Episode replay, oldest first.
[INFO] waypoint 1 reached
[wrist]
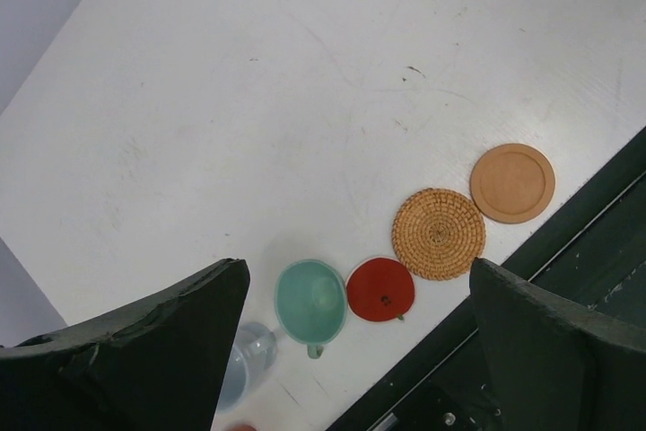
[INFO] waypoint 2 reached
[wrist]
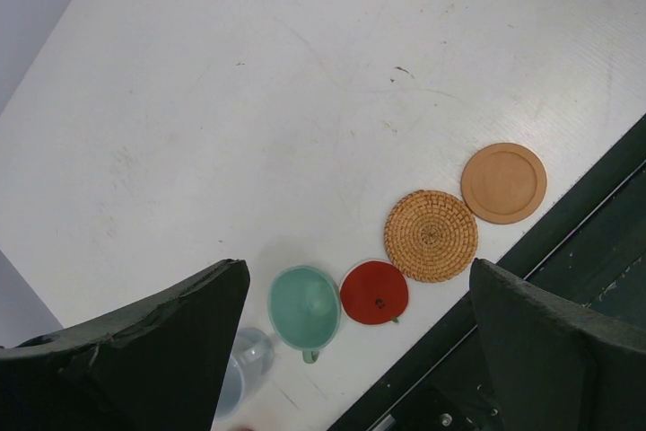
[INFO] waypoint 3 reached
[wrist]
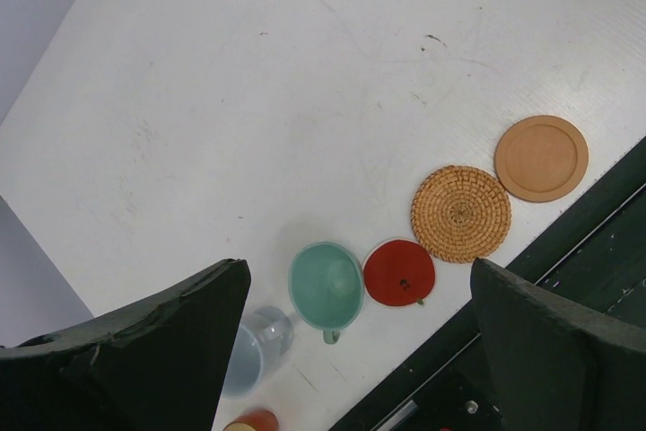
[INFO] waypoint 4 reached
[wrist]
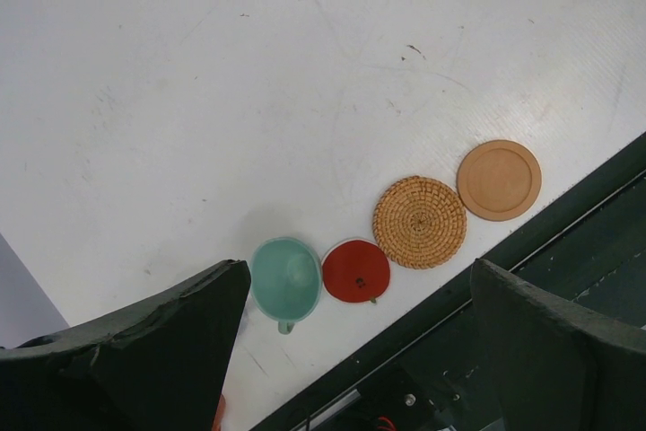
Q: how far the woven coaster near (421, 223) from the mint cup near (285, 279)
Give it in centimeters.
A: 17.9 centimeters
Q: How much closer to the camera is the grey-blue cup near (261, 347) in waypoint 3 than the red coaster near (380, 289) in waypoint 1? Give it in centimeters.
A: 7.6 centimeters
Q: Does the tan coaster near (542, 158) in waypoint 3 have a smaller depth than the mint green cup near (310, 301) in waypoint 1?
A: Yep
